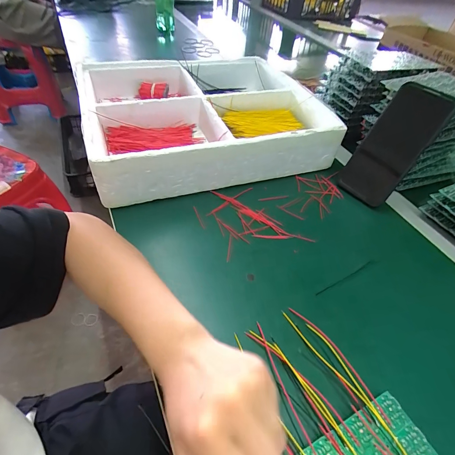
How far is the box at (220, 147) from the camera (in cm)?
51.6
